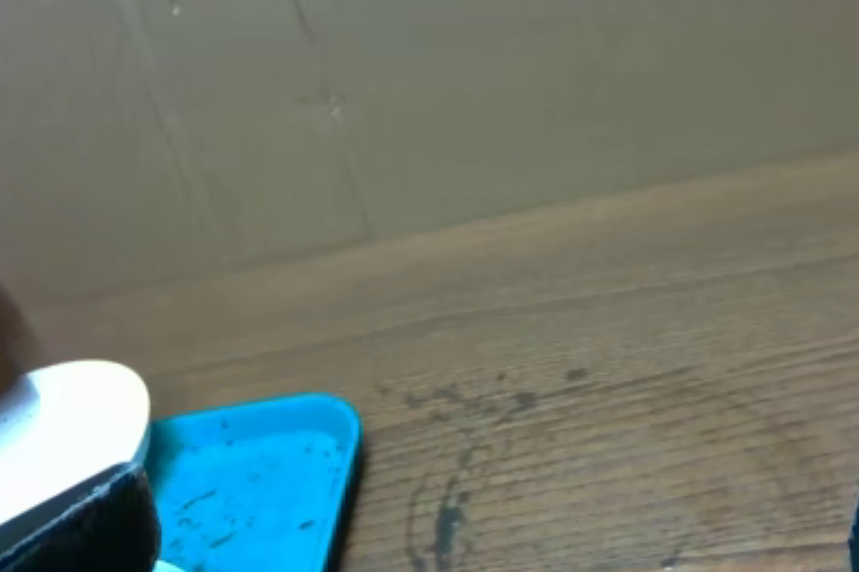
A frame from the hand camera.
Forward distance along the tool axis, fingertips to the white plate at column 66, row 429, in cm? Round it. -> 28 cm along the approach axis.
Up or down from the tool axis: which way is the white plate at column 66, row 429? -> You'd move down.
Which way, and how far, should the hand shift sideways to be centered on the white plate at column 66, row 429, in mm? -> Looks like 269 mm to the left.
